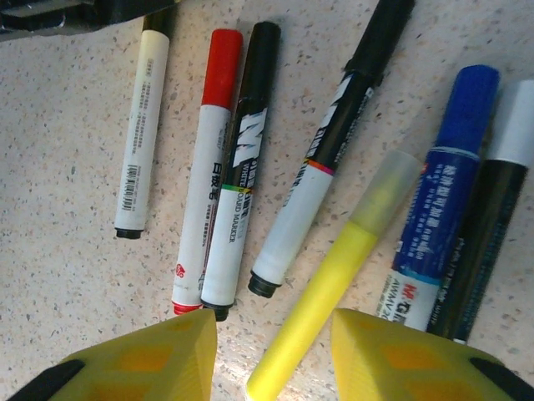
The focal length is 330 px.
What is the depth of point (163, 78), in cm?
18.2
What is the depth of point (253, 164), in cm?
15.7
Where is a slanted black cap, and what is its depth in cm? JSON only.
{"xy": [380, 38], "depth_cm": 13.7}
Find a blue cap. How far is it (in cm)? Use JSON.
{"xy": [469, 104], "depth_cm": 12.3}
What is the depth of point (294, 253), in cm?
14.9
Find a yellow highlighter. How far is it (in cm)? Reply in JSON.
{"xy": [321, 284], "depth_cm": 14.3}
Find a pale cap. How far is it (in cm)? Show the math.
Location: (517, 125)
Opposite edges: (509, 85), (509, 161)
Size in pixels = 161 - 85 = 76 px
True size ≈ 2.9 cm
Distance = focal length · true size / size in pixels = 330 · 2.9 / 76 = 12.6 cm
